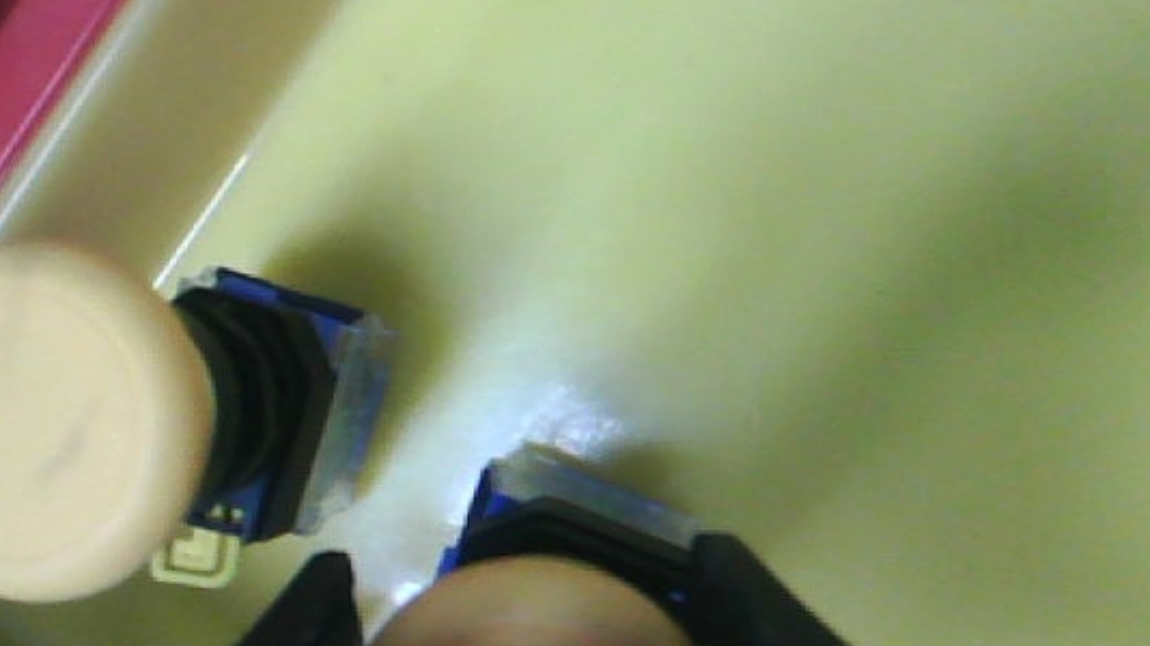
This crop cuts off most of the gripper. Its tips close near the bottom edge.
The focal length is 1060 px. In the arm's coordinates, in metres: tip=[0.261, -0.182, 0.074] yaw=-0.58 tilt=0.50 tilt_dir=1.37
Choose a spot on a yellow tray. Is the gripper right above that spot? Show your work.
Yellow tray: at (767, 181)
Going straight down, the gripper lands at: (542, 630)
Error right in the picture ≈ 0.027 m
Error up in the picture ≈ 0.062 m
Picture right, in the arm's axes = (cos(yaw), sin(yaw)) = (cos(-0.58), sin(-0.58)) = (0.836, -0.548)
Picture up, in the arm's axes = (-sin(yaw), cos(yaw)) = (0.548, 0.836)
Move = error right × picture right + error up × picture up = 0.027 × (0.836, -0.548) + 0.062 × (0.548, 0.836) = (0.057, 0.037) m
New position = tip + move = (0.261, -0.182) + (0.057, 0.037) = (0.318, -0.145) m
Distance to move = √(0.057² + 0.037²) = 0.068 m
Lined up (within 0.02 m)? 0.068 ≥ 0.02, so no
